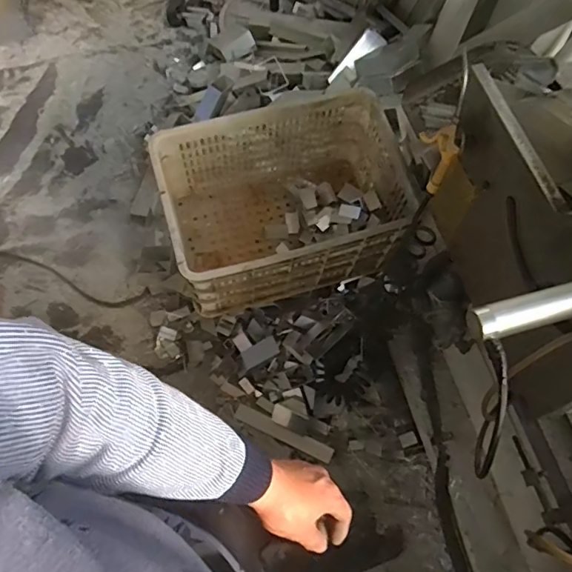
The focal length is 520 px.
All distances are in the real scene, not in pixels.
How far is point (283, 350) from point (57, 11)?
147.7 cm

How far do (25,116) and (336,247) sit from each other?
1.240m

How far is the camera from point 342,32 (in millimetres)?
1599

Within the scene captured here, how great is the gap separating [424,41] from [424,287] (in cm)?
86.3

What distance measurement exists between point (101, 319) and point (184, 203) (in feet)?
1.378

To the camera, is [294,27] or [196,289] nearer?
[196,289]

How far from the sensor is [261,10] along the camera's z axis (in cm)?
181.2

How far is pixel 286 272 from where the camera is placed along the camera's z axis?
106.6 cm

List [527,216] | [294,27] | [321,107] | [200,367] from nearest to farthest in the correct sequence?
[527,216] → [321,107] → [200,367] → [294,27]

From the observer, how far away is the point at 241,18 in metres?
1.804

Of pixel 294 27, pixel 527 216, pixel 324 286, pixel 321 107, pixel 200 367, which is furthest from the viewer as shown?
pixel 294 27

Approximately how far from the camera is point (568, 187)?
25.52 inches

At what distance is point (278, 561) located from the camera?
3.917 feet

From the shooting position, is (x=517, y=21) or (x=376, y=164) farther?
(x=517, y=21)

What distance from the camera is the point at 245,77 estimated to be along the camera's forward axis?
153.1 cm

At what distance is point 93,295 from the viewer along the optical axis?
1.453m

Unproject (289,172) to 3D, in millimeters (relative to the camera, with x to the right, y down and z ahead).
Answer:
(8, -287, 1299)

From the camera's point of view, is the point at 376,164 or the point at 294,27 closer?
the point at 376,164

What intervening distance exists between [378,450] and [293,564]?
0.328 meters

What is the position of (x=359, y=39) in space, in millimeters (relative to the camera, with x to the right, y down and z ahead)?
(217, -726, 1520)

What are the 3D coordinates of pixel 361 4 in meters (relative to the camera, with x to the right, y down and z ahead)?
(0.257, -0.955, 1.747)

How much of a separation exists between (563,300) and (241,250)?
79.6 centimetres

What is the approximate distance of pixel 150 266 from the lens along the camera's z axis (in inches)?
56.22
